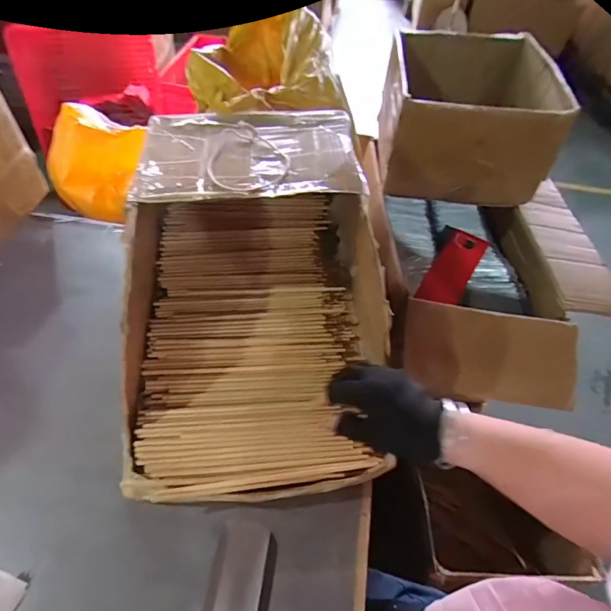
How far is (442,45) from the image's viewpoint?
903 millimetres

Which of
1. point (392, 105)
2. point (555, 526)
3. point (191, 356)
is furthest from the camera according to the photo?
point (392, 105)

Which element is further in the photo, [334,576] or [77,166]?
[77,166]

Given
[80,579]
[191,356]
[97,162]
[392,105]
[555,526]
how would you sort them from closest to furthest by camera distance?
[555,526], [80,579], [191,356], [392,105], [97,162]

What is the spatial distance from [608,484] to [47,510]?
1.824ft

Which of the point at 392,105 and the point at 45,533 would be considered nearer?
the point at 45,533

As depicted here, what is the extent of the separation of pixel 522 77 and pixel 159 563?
1.12 m

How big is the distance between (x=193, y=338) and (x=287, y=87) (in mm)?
476

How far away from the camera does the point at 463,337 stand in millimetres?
633

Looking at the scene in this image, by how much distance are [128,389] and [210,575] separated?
0.21 meters

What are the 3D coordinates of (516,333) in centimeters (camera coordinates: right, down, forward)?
(31.3, 4.2, 60.2)

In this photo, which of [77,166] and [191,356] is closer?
[191,356]

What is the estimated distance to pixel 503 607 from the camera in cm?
36.2

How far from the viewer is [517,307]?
0.69m

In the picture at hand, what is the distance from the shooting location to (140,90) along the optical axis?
1611 mm

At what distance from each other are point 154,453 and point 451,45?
0.99 metres

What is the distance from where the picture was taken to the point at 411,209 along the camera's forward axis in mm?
947

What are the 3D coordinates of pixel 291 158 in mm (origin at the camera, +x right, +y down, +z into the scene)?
(-19, -195, 539)

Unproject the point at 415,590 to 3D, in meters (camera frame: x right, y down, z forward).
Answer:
(0.133, 0.344, 0.490)

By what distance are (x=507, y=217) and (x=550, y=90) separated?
0.810 feet

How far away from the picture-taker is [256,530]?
1.469ft

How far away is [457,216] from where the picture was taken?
0.99 meters

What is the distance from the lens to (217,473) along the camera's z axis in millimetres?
448
